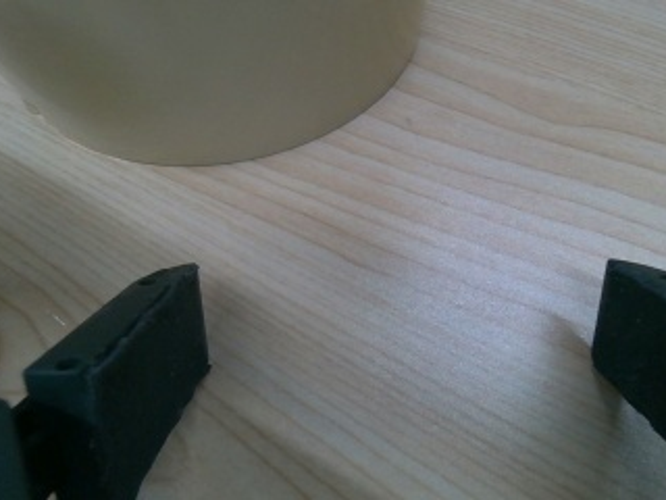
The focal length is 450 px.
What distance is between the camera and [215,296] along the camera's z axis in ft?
0.354

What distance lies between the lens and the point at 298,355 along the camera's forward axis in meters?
0.100

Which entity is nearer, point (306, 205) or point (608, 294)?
point (608, 294)

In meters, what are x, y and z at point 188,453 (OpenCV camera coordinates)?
(-0.029, 0.041, 0.092)

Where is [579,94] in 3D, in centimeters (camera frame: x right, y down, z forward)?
(7.4, -4.7, 13.1)

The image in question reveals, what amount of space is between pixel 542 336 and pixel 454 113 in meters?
0.068

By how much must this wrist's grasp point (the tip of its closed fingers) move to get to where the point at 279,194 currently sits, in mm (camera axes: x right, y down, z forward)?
(-30, -21, 9)

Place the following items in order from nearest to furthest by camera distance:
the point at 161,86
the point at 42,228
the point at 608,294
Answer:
the point at 608,294, the point at 161,86, the point at 42,228

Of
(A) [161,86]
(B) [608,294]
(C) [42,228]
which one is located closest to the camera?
(B) [608,294]

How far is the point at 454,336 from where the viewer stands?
0.100m

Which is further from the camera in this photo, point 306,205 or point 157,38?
point 306,205

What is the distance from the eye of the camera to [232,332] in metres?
0.103

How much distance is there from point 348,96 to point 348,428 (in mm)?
83

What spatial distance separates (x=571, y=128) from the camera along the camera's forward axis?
12.5 centimetres

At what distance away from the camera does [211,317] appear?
0.106m

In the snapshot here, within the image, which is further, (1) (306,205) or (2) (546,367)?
(1) (306,205)

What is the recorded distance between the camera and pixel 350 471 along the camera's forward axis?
0.088 metres

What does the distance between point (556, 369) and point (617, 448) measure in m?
0.018

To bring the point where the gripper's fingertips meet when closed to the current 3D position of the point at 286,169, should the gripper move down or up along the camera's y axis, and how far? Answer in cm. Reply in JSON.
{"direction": "up", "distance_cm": 2.8}

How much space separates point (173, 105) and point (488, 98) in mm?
88

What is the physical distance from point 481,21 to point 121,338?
14.6 cm

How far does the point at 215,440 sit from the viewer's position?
0.304ft

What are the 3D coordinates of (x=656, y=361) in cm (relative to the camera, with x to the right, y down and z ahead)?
(5.1, 1.8, 6.8)

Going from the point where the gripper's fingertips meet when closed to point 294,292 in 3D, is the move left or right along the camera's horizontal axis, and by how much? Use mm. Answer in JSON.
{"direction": "left", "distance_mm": 25}

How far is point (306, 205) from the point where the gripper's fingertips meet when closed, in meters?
0.030

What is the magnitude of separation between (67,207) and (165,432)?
0.076 m

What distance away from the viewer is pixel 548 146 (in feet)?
0.402
